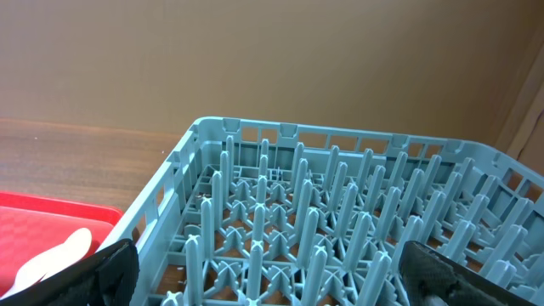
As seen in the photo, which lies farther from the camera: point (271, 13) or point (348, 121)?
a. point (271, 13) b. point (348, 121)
b
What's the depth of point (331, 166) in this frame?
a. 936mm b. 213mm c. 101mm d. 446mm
d
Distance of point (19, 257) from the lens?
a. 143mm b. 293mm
b
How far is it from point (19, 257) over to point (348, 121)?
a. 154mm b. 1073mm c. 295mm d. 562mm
d
